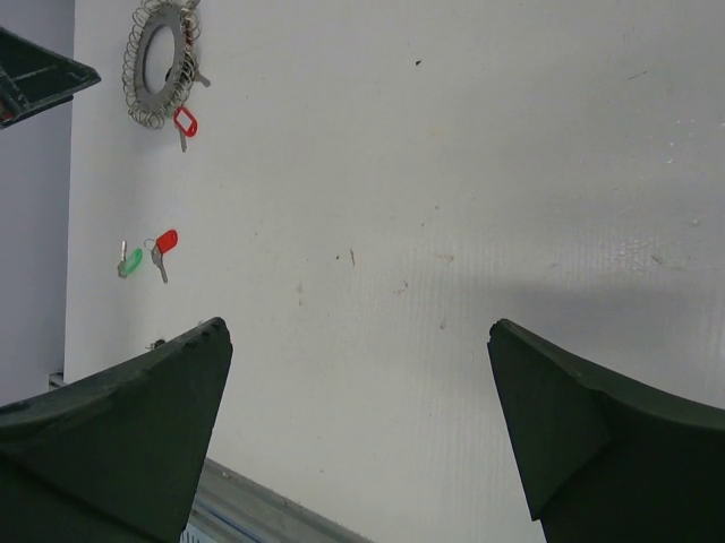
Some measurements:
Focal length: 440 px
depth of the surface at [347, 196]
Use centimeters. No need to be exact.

38 centimeters

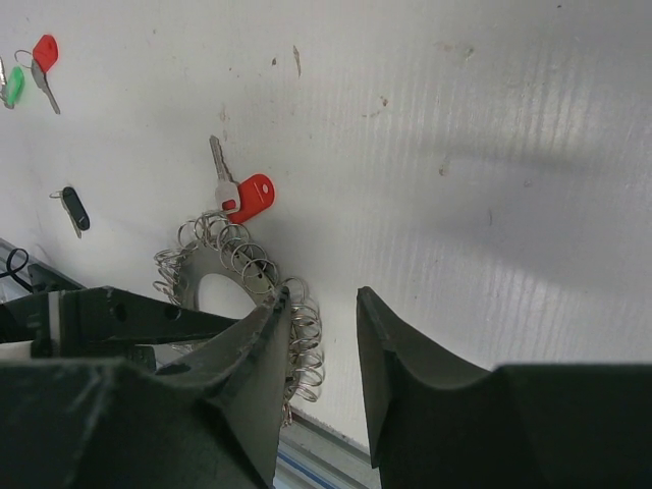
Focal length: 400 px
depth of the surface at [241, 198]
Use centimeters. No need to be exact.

26 centimeters

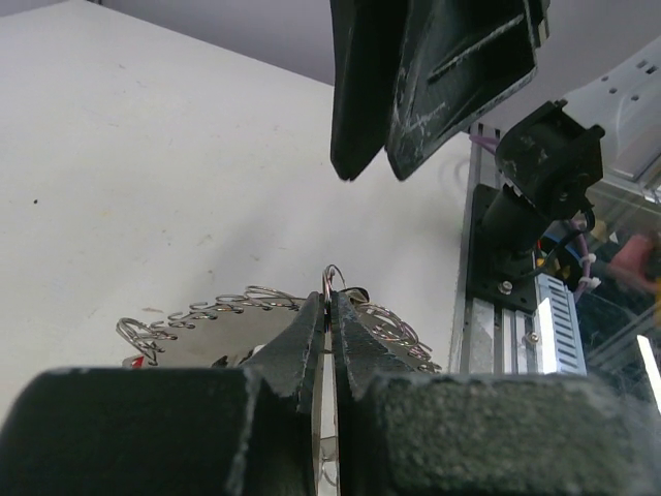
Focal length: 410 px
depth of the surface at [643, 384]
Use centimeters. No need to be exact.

37 centimeters

